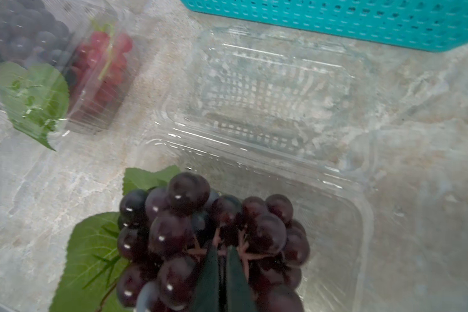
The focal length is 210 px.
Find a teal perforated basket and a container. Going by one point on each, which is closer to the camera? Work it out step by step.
Teal perforated basket: at (428, 0), depth: about 16.0 cm
Container: at (255, 103), depth: about 23.6 cm
Comparison: 16.0 < 23.6
Closer to the camera: teal perforated basket
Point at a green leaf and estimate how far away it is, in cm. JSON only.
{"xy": [82, 299], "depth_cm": 10.9}
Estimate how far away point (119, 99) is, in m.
0.256
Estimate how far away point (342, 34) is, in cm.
23.1
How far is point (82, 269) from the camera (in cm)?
11.4
